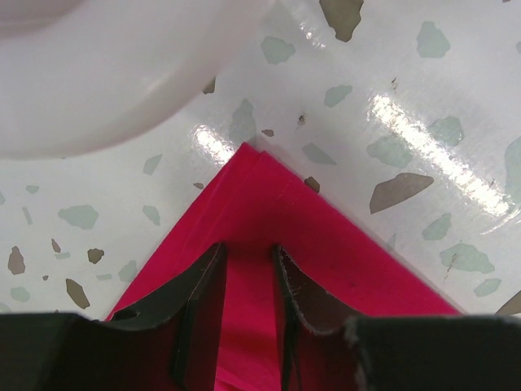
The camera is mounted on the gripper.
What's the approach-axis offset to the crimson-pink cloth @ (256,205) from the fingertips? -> 13 millimetres
